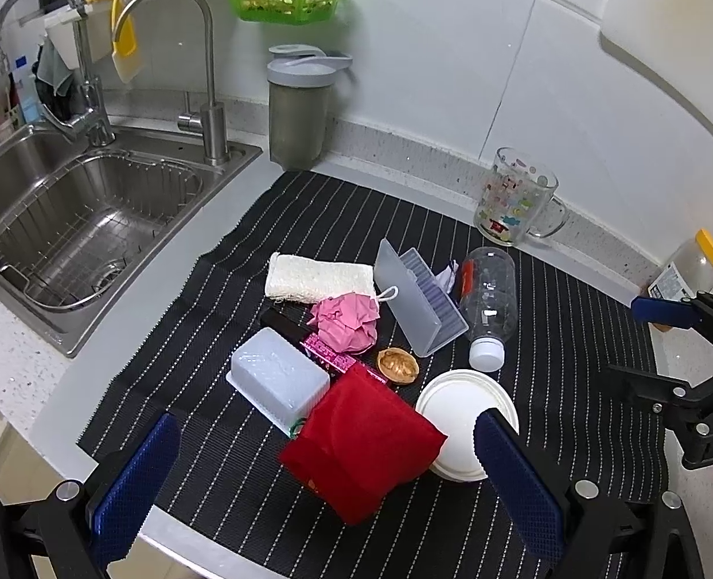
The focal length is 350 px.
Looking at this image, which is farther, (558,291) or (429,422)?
(558,291)

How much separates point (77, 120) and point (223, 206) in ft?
1.17

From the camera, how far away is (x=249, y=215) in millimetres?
398

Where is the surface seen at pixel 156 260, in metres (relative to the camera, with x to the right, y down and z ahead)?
(-0.214, -0.035, 0.337)

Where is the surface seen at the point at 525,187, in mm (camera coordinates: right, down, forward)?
(197, -121, 366)

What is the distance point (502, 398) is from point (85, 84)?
29.49 inches

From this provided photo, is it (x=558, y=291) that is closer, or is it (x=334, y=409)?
(x=334, y=409)

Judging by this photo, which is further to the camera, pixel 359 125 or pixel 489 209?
pixel 359 125

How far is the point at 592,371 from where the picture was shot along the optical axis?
0.34 m

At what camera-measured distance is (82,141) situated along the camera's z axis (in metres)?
0.48

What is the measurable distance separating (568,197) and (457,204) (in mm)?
177

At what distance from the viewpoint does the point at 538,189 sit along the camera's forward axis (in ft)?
1.19

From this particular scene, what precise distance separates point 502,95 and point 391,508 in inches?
18.87

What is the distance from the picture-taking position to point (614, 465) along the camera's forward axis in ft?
0.87

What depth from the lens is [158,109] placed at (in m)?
0.54

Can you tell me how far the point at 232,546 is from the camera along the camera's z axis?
18.9 cm

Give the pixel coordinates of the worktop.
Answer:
(9, 341)

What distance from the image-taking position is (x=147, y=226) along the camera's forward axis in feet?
1.77
